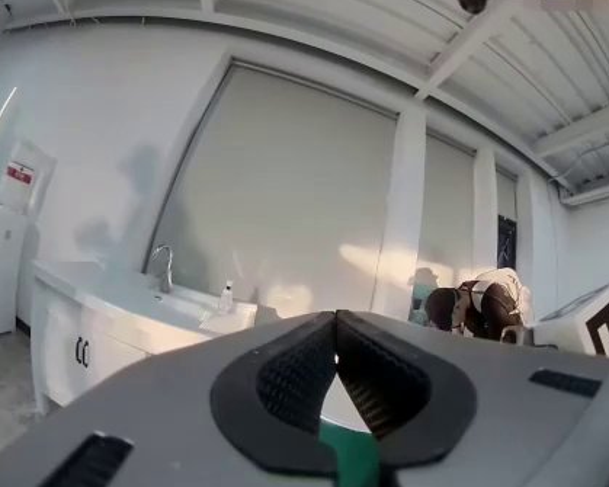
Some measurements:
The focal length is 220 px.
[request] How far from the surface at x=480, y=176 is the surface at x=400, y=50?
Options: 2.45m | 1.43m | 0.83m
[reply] 1.43m
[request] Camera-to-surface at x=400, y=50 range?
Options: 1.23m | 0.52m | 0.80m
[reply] 1.23m
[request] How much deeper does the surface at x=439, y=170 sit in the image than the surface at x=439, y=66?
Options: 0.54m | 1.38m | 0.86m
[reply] 0.54m
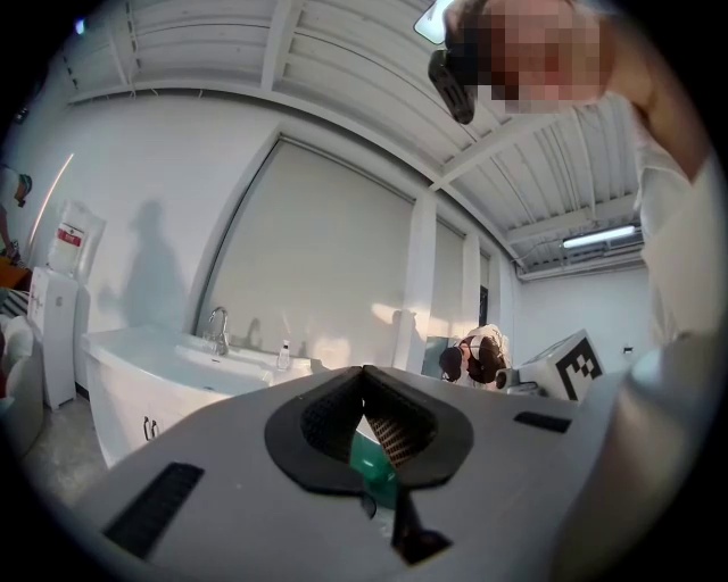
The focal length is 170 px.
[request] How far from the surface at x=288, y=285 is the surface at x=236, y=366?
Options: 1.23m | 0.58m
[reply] 0.58m
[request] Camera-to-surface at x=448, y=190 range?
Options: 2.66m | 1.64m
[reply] 1.64m
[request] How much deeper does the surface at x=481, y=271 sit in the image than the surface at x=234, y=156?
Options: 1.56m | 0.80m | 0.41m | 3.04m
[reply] 1.56m
